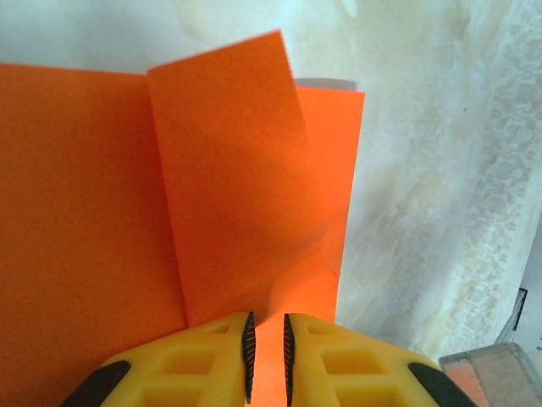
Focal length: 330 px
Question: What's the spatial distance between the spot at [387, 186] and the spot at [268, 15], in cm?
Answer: About 8.2 centimetres.

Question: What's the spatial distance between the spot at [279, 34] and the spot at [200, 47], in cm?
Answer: About 2.1 centimetres.

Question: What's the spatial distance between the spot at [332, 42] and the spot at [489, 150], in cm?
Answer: About 17.5 centimetres.

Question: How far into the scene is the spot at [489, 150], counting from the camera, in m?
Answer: I'd say 0.211 metres.

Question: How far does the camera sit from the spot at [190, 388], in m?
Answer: The depth is 0.058 metres.

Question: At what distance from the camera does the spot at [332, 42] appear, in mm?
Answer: I'd say 89 millimetres.

